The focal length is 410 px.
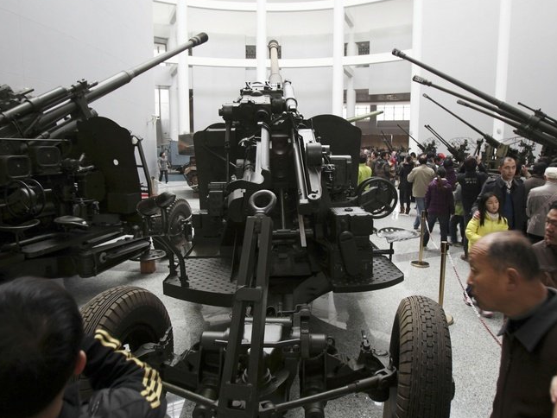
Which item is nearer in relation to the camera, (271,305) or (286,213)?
(271,305)

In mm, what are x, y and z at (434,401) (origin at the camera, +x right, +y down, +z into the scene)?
(759, 929, 1973)

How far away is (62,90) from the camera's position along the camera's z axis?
5.15m

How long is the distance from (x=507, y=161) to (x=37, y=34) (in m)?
7.68

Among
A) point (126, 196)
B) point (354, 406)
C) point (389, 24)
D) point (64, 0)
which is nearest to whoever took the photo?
point (354, 406)

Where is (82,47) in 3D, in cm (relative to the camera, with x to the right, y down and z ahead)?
(-407, -336, 856)

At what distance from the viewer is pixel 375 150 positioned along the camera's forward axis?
18.7m

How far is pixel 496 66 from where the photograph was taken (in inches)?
612

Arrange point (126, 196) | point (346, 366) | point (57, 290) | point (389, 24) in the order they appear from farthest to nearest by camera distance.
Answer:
point (389, 24)
point (126, 196)
point (346, 366)
point (57, 290)

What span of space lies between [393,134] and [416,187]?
19451mm

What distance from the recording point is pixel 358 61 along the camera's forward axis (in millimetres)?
20983

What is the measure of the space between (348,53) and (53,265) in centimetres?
2364

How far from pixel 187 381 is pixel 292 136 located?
246 cm

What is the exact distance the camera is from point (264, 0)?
21473 millimetres

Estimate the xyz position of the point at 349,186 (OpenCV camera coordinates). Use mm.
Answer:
(844, -274, 4796)

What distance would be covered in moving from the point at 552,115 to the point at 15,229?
15401mm

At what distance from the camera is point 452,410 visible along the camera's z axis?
107 inches

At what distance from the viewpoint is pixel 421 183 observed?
8119 mm

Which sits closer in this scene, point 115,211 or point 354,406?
point 354,406

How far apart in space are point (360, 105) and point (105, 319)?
2571 cm

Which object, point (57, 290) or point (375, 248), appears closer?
point (57, 290)

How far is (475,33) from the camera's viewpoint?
54.9 feet

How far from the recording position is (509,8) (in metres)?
15.1
